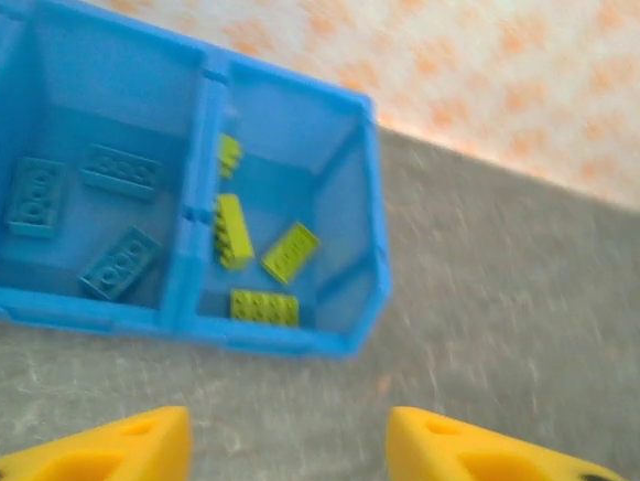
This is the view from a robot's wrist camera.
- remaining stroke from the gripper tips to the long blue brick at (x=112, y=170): 0.313 m
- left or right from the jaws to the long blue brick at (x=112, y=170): left
